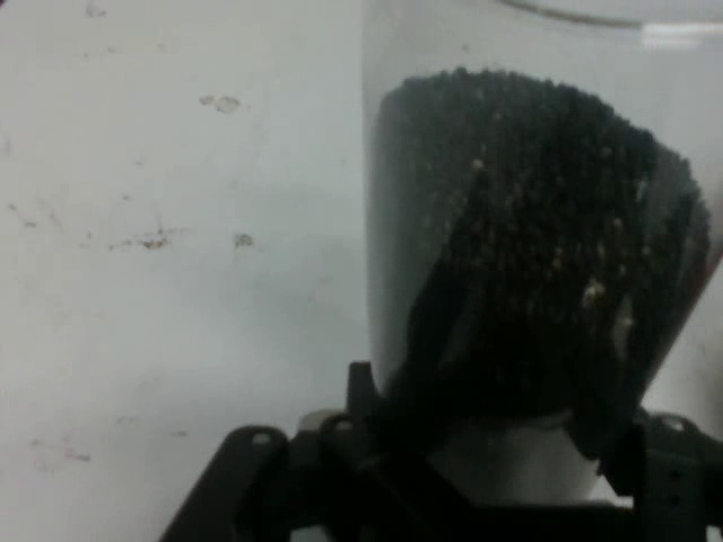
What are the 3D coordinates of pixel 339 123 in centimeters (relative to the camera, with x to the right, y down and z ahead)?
(-1.1, -7.0, 32.4)

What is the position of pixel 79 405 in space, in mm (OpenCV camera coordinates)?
(-92, 44, 225)

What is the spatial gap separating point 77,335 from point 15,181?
96mm

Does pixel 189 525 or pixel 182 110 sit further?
pixel 182 110

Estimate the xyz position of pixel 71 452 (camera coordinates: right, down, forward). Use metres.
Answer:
(-0.090, 0.057, 0.214)

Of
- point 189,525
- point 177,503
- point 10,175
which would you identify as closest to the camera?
point 189,525

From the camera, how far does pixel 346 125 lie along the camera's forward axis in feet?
1.060

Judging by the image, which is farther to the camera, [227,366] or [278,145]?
[278,145]

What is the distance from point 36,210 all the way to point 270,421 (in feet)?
0.472

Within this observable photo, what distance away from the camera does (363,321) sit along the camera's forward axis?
24.7cm

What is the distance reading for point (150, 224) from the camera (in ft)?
0.919

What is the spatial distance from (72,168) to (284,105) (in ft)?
0.330

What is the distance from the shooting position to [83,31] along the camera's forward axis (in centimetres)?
37.8

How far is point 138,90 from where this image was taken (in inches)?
13.45

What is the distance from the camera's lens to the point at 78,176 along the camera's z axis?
0.299m

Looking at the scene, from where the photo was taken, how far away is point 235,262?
26.6 centimetres

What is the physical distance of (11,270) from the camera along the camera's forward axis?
0.865 feet

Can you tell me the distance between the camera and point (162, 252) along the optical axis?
0.885ft

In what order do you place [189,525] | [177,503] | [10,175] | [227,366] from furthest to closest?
[10,175] → [227,366] → [177,503] → [189,525]

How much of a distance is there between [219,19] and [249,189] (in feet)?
0.469

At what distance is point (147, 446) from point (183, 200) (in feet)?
0.371

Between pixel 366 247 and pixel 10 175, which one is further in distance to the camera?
pixel 10 175

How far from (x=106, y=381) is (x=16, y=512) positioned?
0.047 meters
